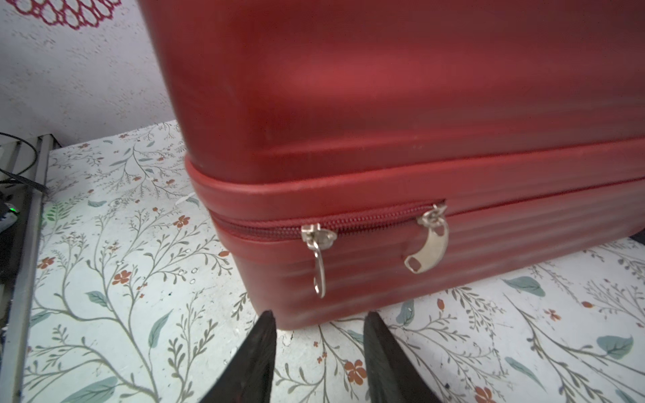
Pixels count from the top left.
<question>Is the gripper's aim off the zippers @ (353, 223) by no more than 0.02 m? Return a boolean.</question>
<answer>false</answer>
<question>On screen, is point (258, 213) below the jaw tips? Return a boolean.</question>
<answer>false</answer>
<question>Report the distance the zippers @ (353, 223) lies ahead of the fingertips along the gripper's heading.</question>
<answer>0.018 m</answer>
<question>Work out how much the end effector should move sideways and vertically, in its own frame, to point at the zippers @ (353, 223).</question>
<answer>right: 0.013 m, then up: 0.037 m</answer>
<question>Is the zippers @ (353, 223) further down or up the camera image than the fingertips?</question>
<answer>up</answer>
